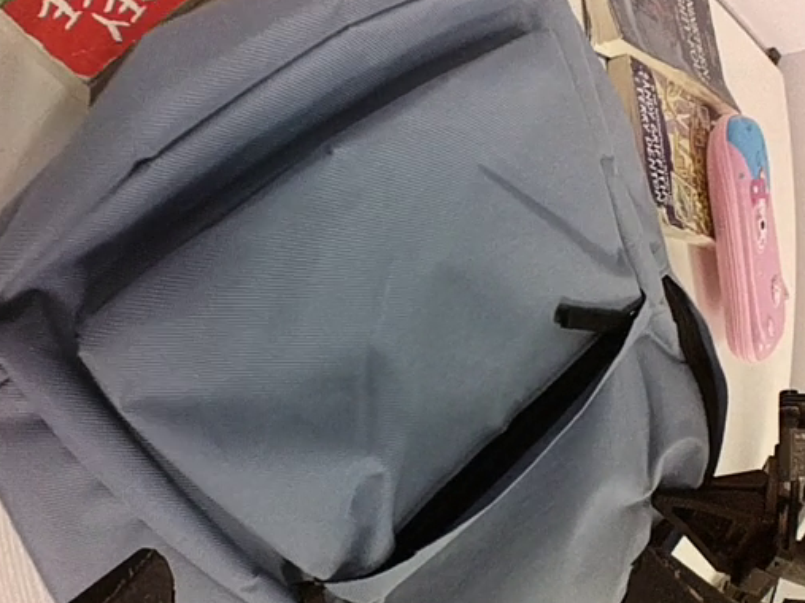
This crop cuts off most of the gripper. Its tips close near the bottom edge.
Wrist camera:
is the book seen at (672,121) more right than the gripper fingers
Yes

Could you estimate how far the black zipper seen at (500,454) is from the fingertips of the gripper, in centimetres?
Roughly 15.2 centimetres

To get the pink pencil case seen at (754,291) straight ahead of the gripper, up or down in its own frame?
Down

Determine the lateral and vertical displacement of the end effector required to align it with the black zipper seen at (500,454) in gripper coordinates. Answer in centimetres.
4.2 centimetres to the right, 7.5 centimetres down

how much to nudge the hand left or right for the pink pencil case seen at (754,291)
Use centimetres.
28.9 centimetres to the right

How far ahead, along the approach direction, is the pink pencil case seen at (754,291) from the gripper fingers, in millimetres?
Roughly 296 millimetres

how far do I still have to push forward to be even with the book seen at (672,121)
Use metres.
Roughly 0.337 metres

